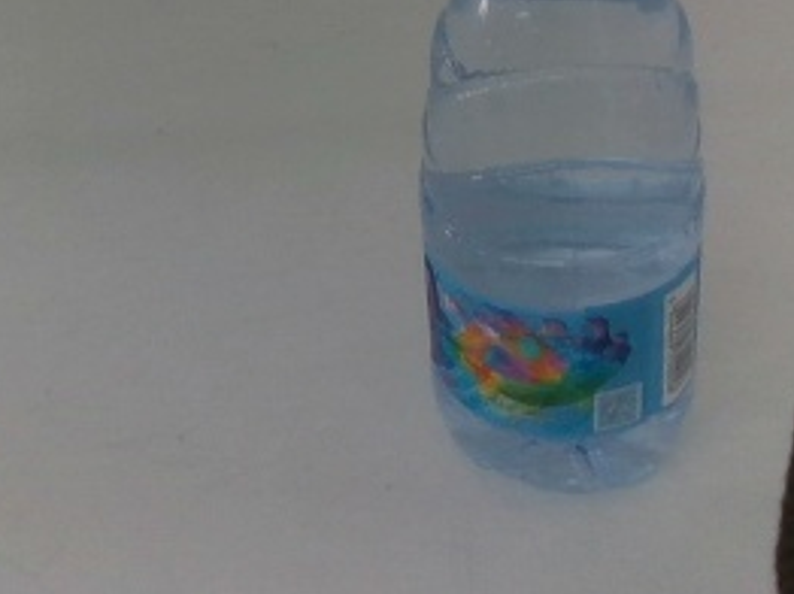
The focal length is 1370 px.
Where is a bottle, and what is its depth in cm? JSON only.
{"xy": [562, 116], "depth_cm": 28.2}
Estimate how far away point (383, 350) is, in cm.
38.9
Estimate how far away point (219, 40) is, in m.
0.566
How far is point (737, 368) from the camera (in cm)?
36.7
